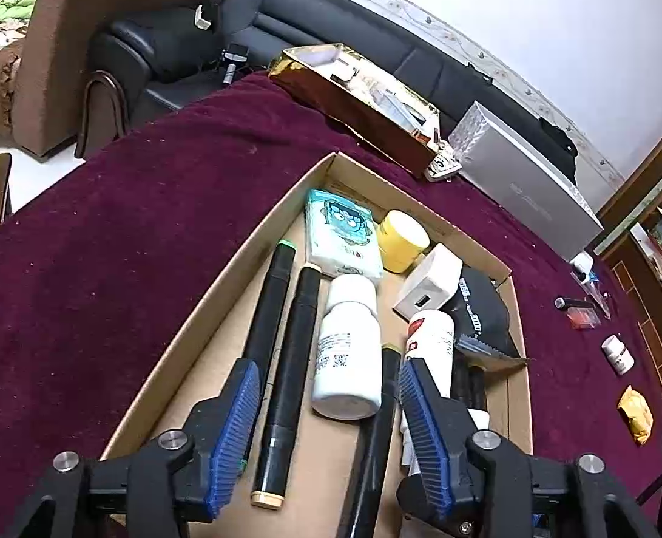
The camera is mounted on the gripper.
How far away from the viewer does the shallow cardboard box @ x=208, y=302 sit? In m, please.
0.153
which of the grey carton @ x=526, y=180 and the tissue pack @ x=341, y=233 does the camera see from farther away
grey carton
Find the distance between the yellow jar @ x=403, y=240 and the camera. In m, please.
0.265
Give me the range from the camera to the white charger cube @ x=430, y=282. In m, please.
0.232
I'd like the distance from the camera to the spot at pixel x=352, y=521. In m, please.
0.137
How far does the small white bottle @ x=617, y=353 lie from the point of view of this shot? In m, please.
0.413
